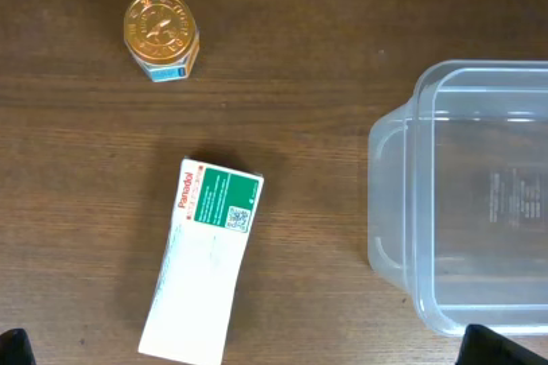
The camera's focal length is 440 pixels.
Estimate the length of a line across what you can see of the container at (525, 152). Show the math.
Real span ≈ 13.6 cm
Edges: (523, 62), (523, 333)
Span in the image = 333 − 62 = 271 px
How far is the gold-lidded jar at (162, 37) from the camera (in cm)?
24.4
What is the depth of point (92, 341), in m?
0.29
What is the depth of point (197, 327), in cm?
27.5
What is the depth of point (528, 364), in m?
0.07
